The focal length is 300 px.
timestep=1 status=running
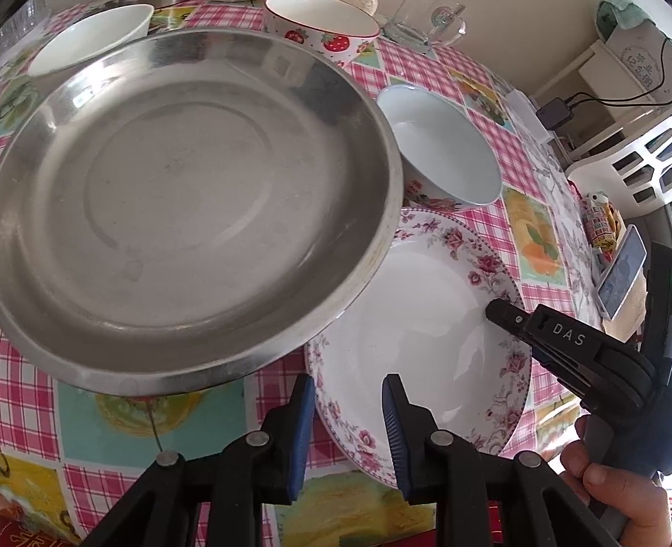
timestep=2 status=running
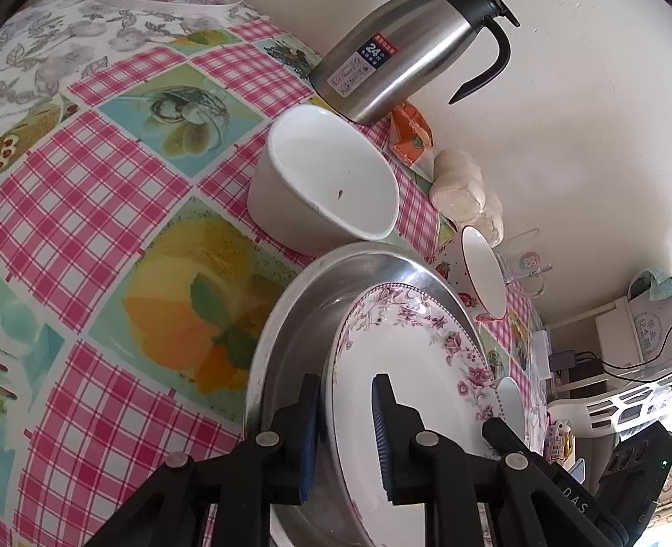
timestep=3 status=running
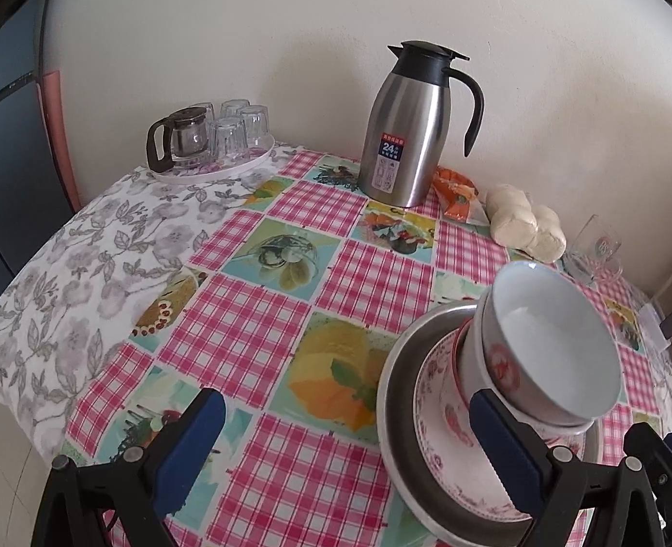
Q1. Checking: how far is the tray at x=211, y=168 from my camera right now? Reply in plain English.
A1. Looks like 489 millimeters.

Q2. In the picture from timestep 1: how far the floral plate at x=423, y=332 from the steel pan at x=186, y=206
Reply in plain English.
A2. The distance is about 162 millimeters.

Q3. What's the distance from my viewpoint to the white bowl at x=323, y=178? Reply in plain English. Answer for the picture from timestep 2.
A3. About 259 millimeters.

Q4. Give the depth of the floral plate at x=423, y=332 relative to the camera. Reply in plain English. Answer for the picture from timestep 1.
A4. I'd estimate 188 millimeters.

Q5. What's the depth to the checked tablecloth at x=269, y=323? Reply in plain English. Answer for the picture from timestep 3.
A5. About 293 millimeters.

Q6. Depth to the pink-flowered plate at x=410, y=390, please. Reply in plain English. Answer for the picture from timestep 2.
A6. It's about 181 millimeters away.

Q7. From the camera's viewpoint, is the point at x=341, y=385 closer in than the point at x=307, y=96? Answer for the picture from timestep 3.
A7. yep

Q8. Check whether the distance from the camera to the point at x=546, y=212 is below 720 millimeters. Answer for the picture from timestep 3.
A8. yep

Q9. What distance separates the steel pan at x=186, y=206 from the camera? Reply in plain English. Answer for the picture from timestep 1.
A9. The depth is 135 millimeters.

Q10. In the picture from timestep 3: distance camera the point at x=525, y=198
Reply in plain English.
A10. It's roughly 441 millimeters from the lens.

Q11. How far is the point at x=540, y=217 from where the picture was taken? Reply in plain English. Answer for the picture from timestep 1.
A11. The depth is 311 millimeters.

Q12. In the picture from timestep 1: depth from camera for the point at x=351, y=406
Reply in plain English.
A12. I'd say 153 millimeters.

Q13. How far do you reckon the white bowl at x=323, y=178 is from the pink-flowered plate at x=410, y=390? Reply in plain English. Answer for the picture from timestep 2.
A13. Best guess: 191 millimeters.

